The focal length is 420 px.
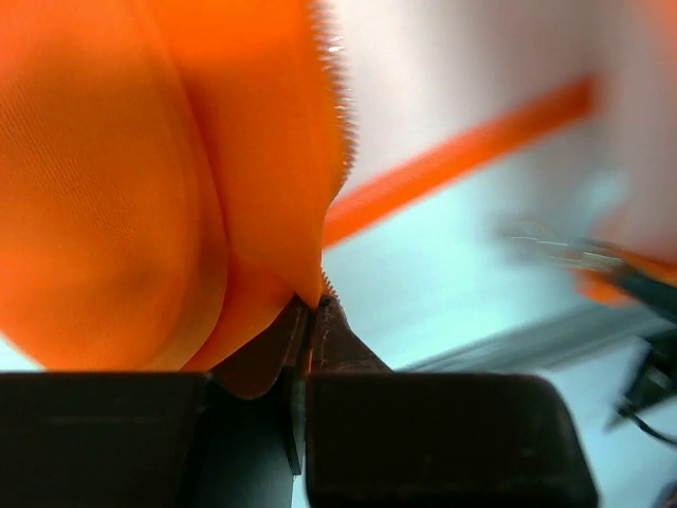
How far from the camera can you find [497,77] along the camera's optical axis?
176mm

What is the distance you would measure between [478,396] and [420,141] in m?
0.16

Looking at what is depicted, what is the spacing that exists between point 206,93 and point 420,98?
0.282ft

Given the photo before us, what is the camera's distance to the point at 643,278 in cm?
15.6

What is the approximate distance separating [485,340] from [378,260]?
0.10 m

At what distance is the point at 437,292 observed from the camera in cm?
23.0

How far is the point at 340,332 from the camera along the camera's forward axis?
0.10 meters

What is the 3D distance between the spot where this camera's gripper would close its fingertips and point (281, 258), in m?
0.02

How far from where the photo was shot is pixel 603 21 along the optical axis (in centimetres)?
17.8

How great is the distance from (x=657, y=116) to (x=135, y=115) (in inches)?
9.80

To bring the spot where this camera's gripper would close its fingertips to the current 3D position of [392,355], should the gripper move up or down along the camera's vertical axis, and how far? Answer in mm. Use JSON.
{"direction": "down", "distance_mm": 40}

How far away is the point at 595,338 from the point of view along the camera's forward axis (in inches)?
11.71

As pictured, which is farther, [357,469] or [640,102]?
[640,102]

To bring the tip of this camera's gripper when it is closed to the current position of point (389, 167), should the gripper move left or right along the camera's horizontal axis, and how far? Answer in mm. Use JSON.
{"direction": "right", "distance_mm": 31}

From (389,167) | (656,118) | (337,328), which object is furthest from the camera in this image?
(656,118)

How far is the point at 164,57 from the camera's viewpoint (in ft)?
0.43

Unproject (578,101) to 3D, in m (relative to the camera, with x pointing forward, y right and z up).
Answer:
(0.195, 0.117, 0.074)

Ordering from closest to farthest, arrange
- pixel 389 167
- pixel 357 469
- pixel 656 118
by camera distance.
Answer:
pixel 357 469, pixel 389 167, pixel 656 118

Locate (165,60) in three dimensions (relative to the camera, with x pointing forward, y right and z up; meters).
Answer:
(0.133, -0.053, 0.064)

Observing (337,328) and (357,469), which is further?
(337,328)

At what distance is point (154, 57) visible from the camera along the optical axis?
0.13 m

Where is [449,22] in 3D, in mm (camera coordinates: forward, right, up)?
(159, 46, 91)

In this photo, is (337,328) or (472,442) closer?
(472,442)

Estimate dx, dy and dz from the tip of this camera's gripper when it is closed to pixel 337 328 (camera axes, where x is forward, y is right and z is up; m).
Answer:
(-0.042, 0.007, -0.001)

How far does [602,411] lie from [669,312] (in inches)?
9.90

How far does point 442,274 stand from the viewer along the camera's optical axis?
0.736 feet

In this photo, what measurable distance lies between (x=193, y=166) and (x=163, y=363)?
78mm
